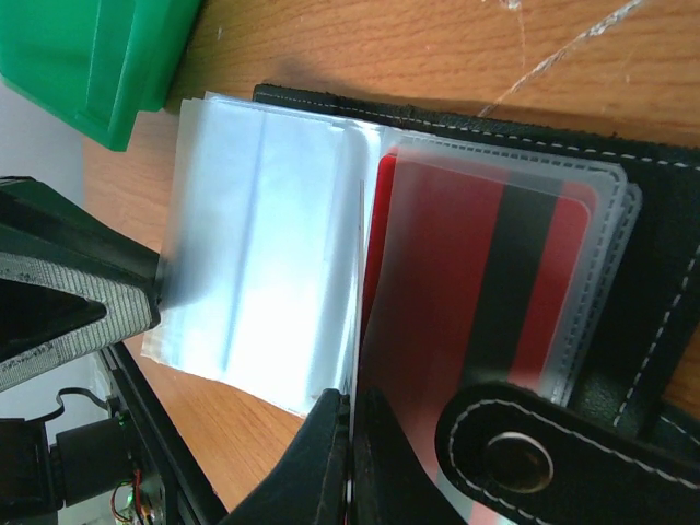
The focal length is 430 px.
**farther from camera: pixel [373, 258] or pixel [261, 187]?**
Pixel [261, 187]

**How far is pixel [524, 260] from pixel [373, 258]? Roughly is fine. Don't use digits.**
Four centimetres

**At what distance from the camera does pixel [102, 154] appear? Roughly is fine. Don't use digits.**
Forty-three centimetres

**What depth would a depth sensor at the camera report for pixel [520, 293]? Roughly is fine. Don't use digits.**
Eight centimetres

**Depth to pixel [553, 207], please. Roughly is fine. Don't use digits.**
Eight centimetres

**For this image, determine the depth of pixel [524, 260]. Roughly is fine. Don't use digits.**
Eight centimetres

